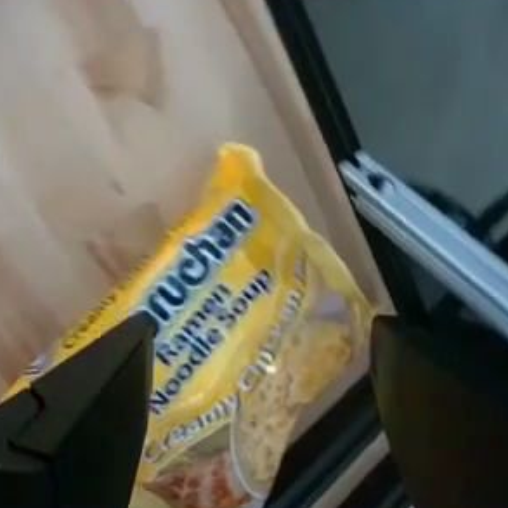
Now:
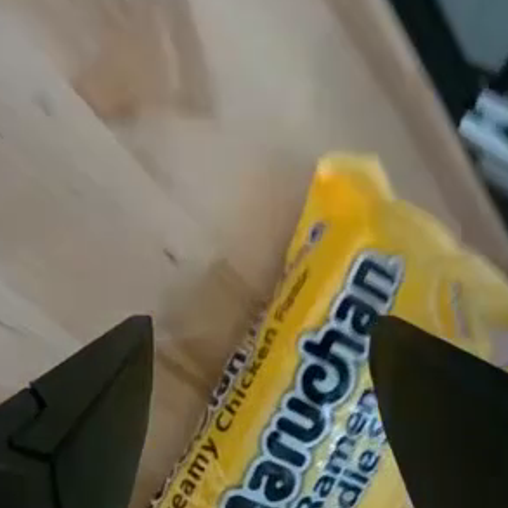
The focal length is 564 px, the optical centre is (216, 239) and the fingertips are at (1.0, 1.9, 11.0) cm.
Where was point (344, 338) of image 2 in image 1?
[210, 246]
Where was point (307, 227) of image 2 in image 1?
[209, 186]
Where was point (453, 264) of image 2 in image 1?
[301, 233]
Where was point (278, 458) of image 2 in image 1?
[152, 311]
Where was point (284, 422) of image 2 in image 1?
[161, 289]
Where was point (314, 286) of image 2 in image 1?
[201, 215]
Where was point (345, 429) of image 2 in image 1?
[200, 307]
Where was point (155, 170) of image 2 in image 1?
[117, 130]
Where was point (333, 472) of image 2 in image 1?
[187, 334]
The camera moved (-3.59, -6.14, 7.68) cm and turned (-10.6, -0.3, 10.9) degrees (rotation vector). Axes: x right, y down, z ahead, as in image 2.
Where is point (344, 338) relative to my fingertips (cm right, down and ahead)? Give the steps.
Same point in image 1: (210, 246)
Lens distortion: small
Without the rotation = (210, 246) rotated by (10.6, 0.3, -10.9) degrees = (204, 142)
Parallax in y = 142 - 338 = -196 px
Pixels from centre = 142 - 239 = -97 px
Depth = (focal length * move down - pixels from centre * move ahead) / parallax = (564 * (-6.14) - (-97) * 7.68) / (-196) = (-3462.96 - (-744.96)) / (-196) = -2718 / (-196) = 13.9 cm
Right of the camera = (x - centre x) * depth / focal length = (344 - 216) * 13.9 / 564 = 3.2 cm
Down from the camera = (y - centre y) * depth / focal length = (338 - 239) * 13.9 / 564 = 2.4 cm
Offset = (right, down, depth) - fingertips = (3.2, 2.4, 13.9) - (1.0, 1.9, 11.0) = (2.2, 0.5, 2.9) cm
Would the fingertips close on that exact spot? no
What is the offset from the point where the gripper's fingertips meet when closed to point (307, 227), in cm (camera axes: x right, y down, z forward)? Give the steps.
Same point in image 1: (209, 186)
Lens distortion: small
Without the rotation = (209, 186) rotated by (10.6, 0.3, -10.9) degrees = (191, 80)
Parallax in y = 80 - 227 = -147 px
Pixels from centre = 80 - 239 = -159 px
Depth = (focal length * move down - pixels from centre * move ahead) / parallax = (564 * (-6.14) - (-159) * 7.68) / (-147) = (-3462.96 - (-1221.12)) / (-147) = -2241.84 / (-147) = 15.3 cm
Right of the camera = (x - centre x) * depth / focal length = (307 - 216) * 15.3 / 564 = 2.5 cm
Down from the camera = (y - centre y) * depth / focal length = (227 - 239) * 15.3 / 564 = -0.3 cm
Offset = (right, down, depth) - fingertips = (2.5, -0.3, 15.3) - (1.0, 1.9, 11.0) = (1.5, -2.2, 4.3) cm
Would the fingertips close on that exact spot? no
